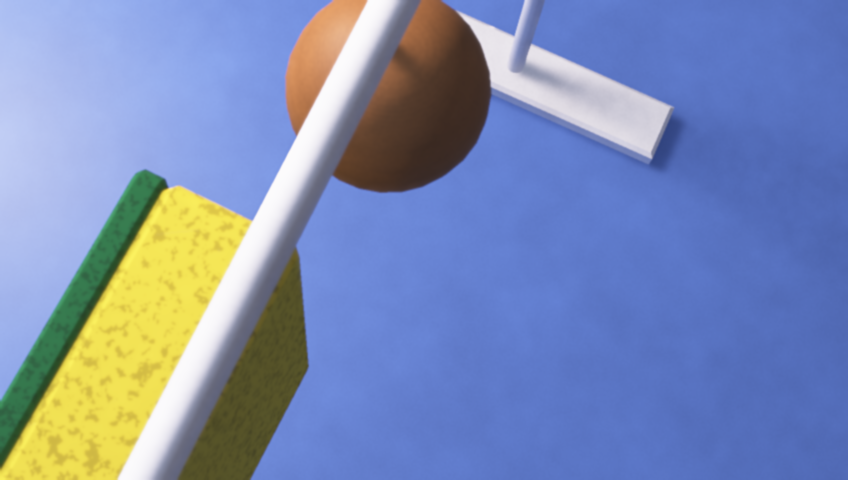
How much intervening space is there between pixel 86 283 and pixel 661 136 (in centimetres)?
46.9

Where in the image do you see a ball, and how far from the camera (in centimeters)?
(408, 101), 26.7 centimeters

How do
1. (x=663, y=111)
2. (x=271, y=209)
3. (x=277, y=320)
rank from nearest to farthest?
(x=271, y=209) → (x=277, y=320) → (x=663, y=111)

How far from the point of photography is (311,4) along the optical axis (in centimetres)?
69.8

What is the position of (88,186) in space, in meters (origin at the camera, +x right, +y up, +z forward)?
(-0.161, 0.026, 0.664)

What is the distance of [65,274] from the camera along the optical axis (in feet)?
2.135

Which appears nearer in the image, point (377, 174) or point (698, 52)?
point (377, 174)

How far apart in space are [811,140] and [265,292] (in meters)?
0.513

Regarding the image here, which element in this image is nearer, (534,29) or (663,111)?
(534,29)

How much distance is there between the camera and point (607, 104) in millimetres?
679

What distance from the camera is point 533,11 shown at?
2.016 feet

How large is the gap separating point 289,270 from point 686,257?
0.447 meters

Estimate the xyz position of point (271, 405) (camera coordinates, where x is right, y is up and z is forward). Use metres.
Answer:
(-0.035, -0.038, 0.315)

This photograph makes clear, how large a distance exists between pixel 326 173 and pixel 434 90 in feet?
0.123

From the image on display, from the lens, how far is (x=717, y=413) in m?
0.651

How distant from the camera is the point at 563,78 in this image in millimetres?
681

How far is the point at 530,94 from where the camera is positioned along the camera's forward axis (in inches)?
26.69

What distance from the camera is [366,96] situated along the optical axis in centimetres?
24.5
